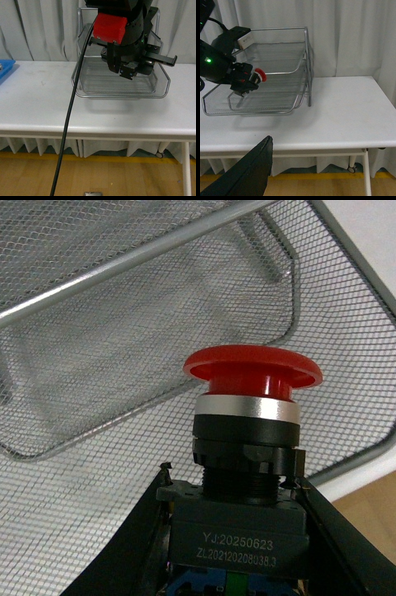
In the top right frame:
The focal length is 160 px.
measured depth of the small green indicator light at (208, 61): 28.5 centimeters
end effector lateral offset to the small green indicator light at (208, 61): 20.5 centimeters left
